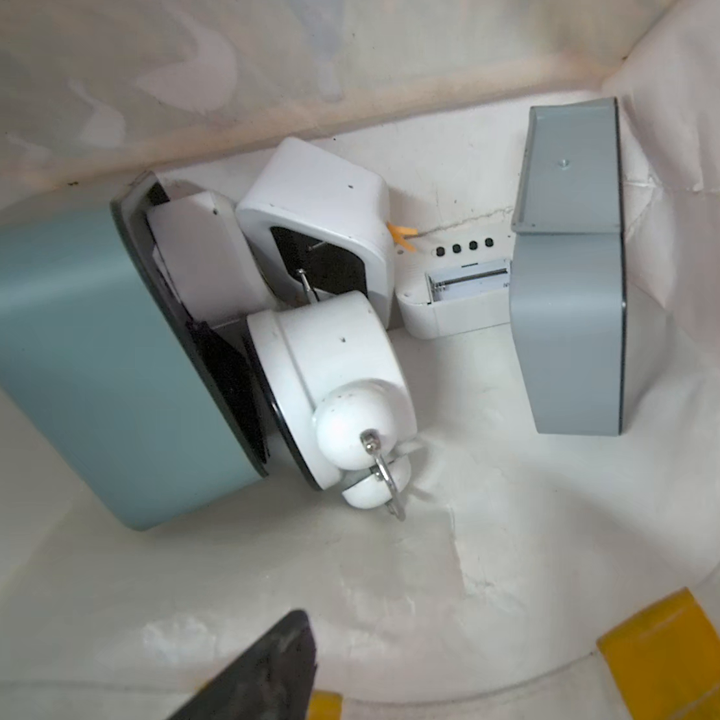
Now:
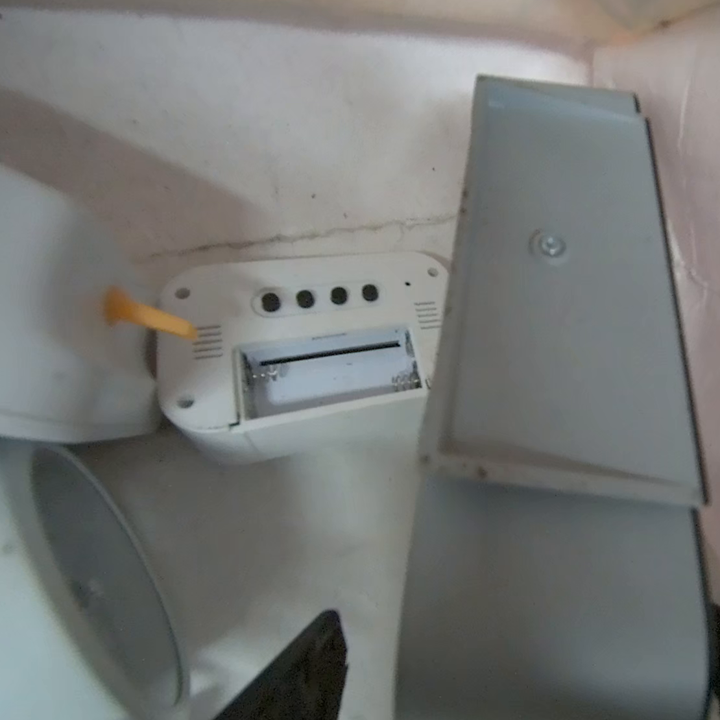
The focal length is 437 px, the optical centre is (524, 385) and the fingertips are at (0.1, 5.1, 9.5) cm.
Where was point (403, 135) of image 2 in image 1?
[499, 158]
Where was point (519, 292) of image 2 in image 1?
[553, 186]
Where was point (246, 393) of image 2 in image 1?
[432, 294]
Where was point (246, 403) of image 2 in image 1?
[432, 298]
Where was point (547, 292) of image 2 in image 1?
[565, 184]
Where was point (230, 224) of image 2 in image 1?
[417, 221]
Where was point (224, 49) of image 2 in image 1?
[414, 132]
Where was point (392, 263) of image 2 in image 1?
[499, 227]
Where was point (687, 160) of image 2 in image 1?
[640, 122]
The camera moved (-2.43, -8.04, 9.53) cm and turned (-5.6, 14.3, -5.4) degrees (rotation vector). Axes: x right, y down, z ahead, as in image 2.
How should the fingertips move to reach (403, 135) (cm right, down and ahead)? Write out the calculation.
Same point in image 1: (499, 158)
Lens distortion: small, but non-square pixels can throw off triangulation
Estimated depth ≈ 15.0 cm
Right of the camera ≈ -4.1 cm
Down from the camera ≈ -8.0 cm
Offset = (right, down, depth) - fingertips = (-4.1, -8.0, 15.0) - (0.1, 5.1, 9.5) = (-4.2, -13.1, 5.5) cm
Between the fingers? no
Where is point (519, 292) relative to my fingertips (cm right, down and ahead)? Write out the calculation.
Same point in image 1: (553, 186)
Lens distortion: small, but non-square pixels can throw off triangulation
Estimated depth ≈ 7.8 cm
Right of the camera ≈ -0.1 cm
Down from the camera ≈ -1.5 cm
Offset = (right, down, depth) - fingertips = (-0.1, -1.5, 7.8) - (0.1, 5.1, 9.5) = (-0.2, -6.6, -1.7) cm
Between the fingers? no
